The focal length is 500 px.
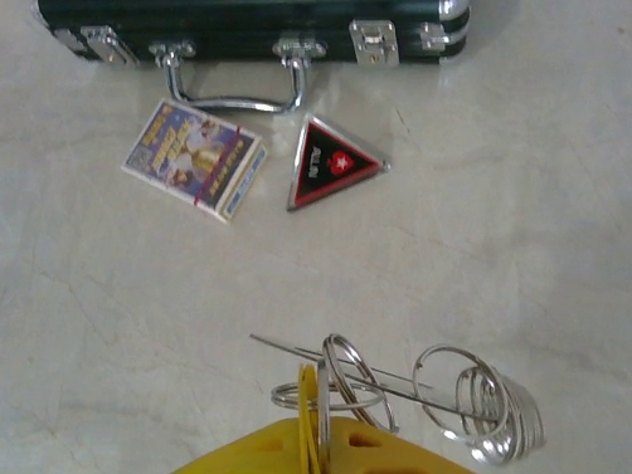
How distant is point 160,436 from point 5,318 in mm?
155

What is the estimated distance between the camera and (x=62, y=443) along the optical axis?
0.313m

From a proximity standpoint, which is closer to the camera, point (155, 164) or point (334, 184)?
point (334, 184)

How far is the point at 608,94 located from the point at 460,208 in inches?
4.30

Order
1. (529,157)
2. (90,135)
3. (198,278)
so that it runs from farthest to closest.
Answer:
(90,135) → (198,278) → (529,157)

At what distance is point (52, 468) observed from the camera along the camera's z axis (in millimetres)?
309

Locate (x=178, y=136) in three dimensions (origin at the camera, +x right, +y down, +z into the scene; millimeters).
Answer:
(-94, -68, 339)

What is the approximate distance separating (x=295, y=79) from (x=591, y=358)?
0.241m

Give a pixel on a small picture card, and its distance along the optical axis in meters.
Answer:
[194,157], 0.331 meters

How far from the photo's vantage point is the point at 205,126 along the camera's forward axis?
33.6 centimetres

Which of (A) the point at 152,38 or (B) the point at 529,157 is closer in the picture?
(B) the point at 529,157

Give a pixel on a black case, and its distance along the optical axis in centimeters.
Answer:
[252, 3], 30.0 centimeters

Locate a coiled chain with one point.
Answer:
(494, 414)

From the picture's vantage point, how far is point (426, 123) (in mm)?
318

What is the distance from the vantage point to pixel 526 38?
0.320 metres

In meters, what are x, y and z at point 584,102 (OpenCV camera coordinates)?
(0.159, -0.080, 0.298)

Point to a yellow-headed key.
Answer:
[312, 399]

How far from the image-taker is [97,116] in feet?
1.271

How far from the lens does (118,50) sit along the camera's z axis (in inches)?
14.09

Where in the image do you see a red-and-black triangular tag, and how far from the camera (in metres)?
[332, 165], 0.318 metres

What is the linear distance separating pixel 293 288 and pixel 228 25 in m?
0.170

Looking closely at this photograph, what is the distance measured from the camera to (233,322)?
30.9 centimetres
